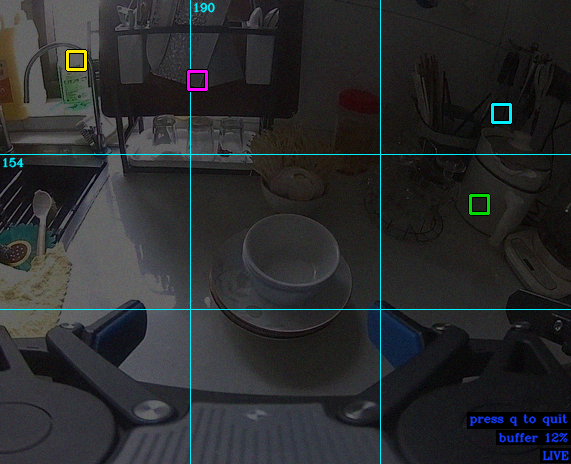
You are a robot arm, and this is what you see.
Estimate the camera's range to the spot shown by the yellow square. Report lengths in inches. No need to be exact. 27 in
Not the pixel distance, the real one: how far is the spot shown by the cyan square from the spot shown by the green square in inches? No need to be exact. 11 in
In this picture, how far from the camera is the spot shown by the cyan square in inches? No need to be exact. 29 in
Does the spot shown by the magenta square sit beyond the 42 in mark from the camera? no
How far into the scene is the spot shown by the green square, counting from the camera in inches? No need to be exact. 26 in
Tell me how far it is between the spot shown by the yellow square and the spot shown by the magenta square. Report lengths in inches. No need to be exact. 15 in
